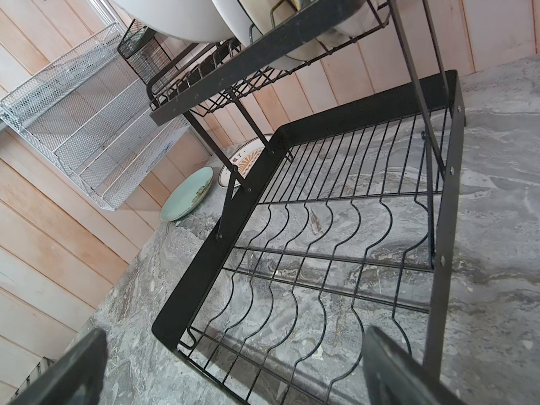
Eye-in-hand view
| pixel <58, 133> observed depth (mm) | 569 |
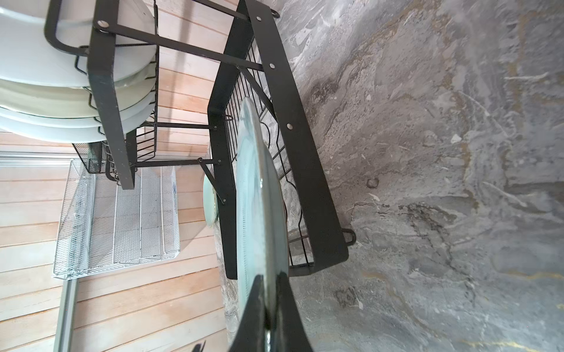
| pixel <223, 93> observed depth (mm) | 500 |
